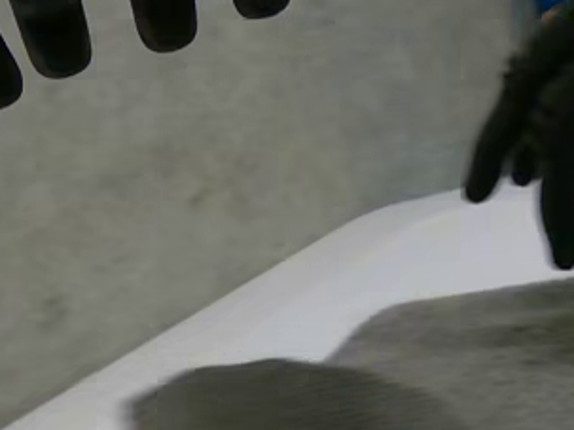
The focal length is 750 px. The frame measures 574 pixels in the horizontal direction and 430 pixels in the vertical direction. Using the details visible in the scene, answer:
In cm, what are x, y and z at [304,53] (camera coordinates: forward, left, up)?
(95.0, -2.1, 19.7)

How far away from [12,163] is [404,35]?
61.9 cm

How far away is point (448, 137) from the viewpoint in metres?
1.122

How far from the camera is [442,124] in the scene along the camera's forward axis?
1.120 m

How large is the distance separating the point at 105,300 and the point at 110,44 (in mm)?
260

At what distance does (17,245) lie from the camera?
670 millimetres

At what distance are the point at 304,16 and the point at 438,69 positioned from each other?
269mm

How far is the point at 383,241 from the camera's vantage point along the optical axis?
80.2cm

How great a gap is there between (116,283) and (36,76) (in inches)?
8.19

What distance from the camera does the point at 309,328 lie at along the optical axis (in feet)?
2.089

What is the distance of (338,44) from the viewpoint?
996mm

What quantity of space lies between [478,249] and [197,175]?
1.020 ft

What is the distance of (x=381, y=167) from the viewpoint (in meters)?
1.013

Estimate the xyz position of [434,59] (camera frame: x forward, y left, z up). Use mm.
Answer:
(1130, -218, 227)

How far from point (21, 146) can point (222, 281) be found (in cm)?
24.9

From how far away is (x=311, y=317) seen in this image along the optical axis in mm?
660

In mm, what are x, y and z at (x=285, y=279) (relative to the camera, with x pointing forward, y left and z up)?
(792, 2, -70)

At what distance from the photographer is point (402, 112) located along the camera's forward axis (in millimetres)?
1060
